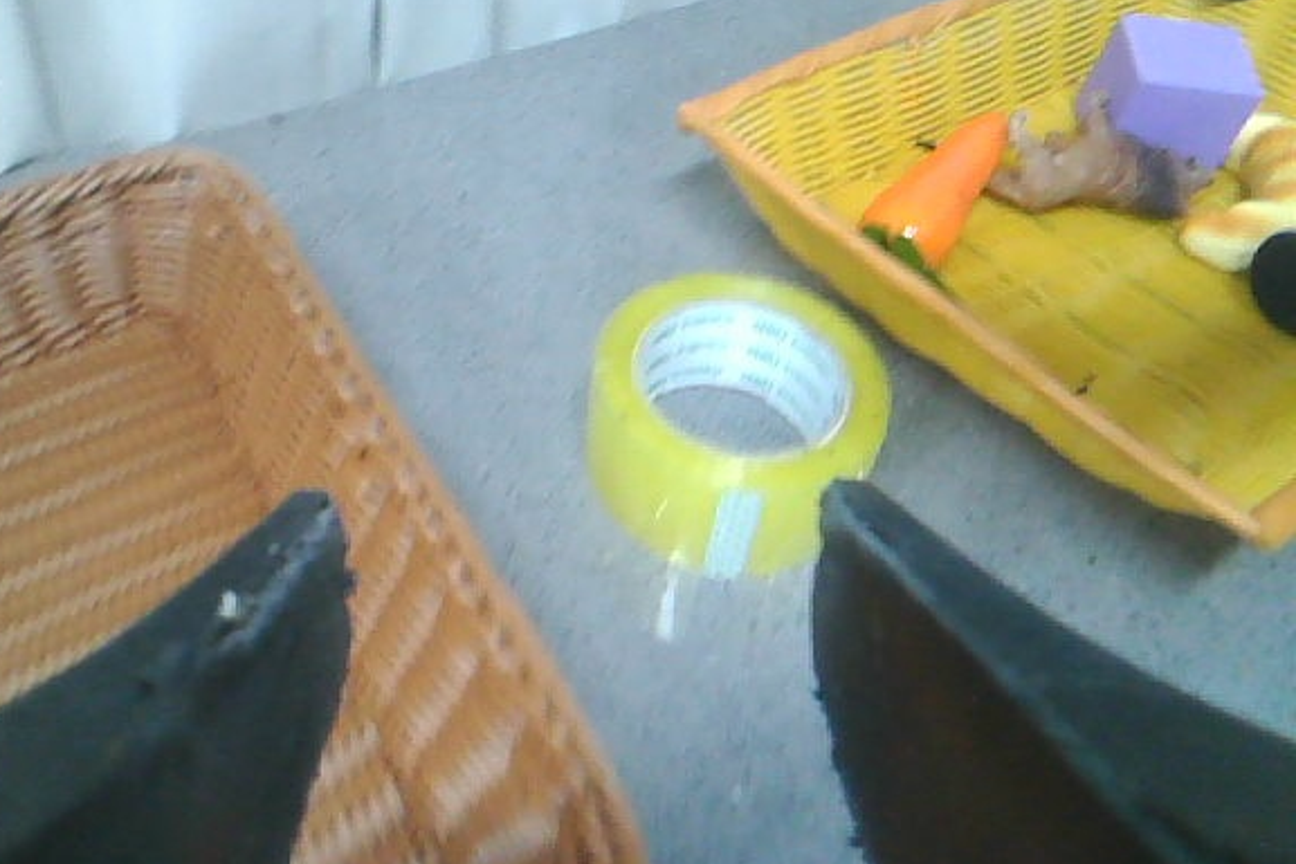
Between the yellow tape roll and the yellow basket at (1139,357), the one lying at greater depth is the yellow basket.
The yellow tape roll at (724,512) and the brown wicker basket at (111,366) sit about 9.5 inches from each other.
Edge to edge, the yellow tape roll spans 4.0 inches.
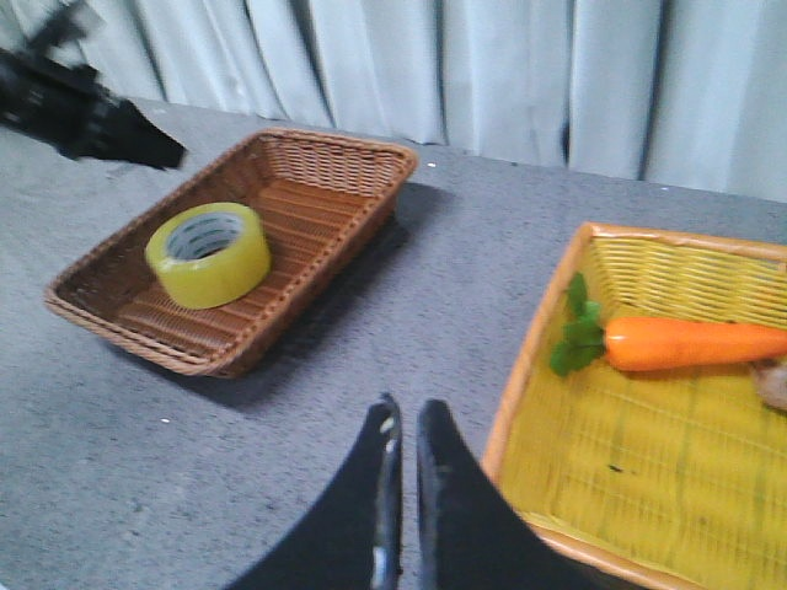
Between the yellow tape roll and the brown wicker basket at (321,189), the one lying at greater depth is the brown wicker basket.
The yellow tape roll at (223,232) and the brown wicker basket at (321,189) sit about 5.7 inches from each other.
